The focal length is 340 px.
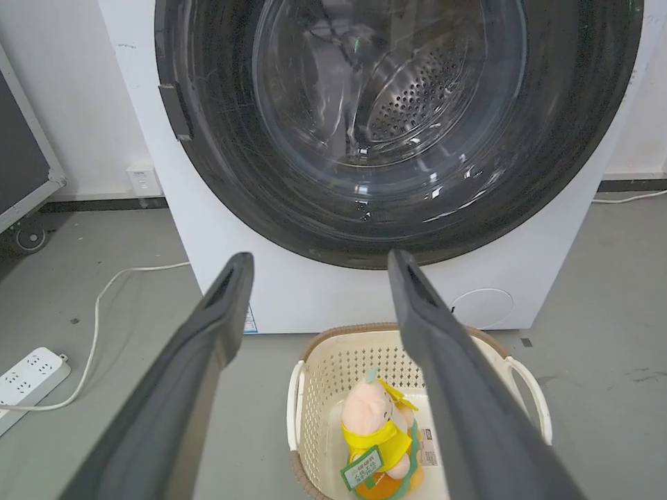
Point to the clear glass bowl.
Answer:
(389, 90)

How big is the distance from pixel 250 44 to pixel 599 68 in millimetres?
364

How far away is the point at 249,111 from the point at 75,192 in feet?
3.443

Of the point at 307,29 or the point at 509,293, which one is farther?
the point at 509,293

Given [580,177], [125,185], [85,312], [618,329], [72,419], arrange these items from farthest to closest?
[125,185], [85,312], [618,329], [72,419], [580,177]

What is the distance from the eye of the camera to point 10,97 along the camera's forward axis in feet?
2.747

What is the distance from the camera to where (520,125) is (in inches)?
14.88

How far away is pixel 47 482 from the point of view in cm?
50.4

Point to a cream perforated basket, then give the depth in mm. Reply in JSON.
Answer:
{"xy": [312, 389], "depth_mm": 491}

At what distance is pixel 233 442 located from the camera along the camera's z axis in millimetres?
540

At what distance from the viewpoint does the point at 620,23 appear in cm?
29.7

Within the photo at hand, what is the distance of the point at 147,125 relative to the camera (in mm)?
407

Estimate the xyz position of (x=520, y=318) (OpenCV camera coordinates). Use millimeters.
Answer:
(343, 126, 624)

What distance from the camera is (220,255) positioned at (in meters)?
0.538

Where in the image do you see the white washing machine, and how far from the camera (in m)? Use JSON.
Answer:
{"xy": [305, 298], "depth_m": 0.596}

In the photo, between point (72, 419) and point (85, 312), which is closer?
point (72, 419)

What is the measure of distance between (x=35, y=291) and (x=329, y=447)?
0.875m

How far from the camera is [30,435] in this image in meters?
0.563

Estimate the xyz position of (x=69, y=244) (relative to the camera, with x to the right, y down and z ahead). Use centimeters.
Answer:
(-81.7, -1.8, 101.8)

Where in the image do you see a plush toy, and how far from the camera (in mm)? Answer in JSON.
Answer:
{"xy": [377, 430], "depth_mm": 409}

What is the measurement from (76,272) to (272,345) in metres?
0.639
